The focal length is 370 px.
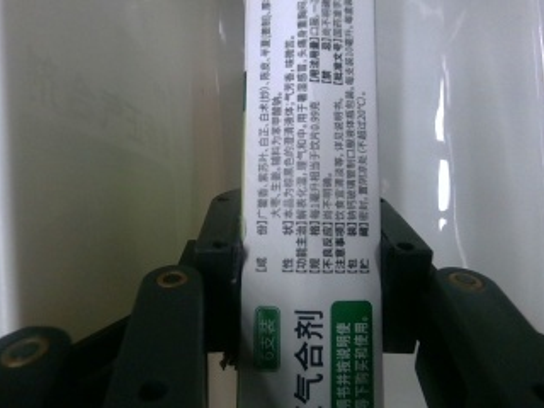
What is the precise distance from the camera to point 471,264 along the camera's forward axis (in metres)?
0.174

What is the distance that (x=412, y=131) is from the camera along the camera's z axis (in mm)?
175

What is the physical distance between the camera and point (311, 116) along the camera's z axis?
3.27 inches

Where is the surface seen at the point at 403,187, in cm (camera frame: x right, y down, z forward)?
(6.2, -0.8, 17.6)

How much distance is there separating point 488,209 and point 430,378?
0.128m

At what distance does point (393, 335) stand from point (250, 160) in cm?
5.0

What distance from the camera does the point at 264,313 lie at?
0.253 ft

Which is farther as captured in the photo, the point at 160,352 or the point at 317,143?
the point at 317,143

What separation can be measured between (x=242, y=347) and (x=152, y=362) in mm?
27

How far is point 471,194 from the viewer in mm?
174

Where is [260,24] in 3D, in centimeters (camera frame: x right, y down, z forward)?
(-0.3, -4.2, 8.6)

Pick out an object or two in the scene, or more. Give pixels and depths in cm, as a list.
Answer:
- medicine box (310, 170): 8.2 cm

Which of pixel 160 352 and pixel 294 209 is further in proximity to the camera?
pixel 294 209

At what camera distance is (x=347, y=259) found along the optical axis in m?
0.078

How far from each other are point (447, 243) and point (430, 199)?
0.022 metres

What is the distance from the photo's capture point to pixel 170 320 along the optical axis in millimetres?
61

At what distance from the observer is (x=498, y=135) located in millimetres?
173

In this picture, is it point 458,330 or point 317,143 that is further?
point 317,143
